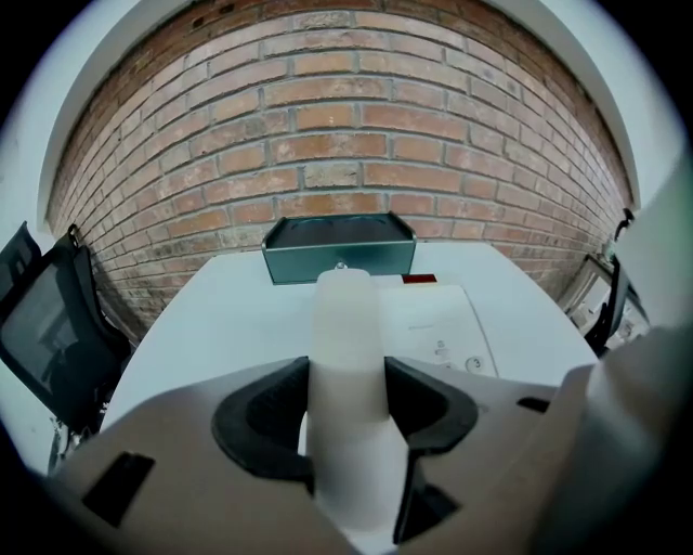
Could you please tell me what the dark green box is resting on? The white table
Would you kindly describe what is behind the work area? There is a brick wall behind the work area.
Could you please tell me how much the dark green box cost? Its price can't be told from the photo.
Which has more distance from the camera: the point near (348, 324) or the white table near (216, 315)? white table
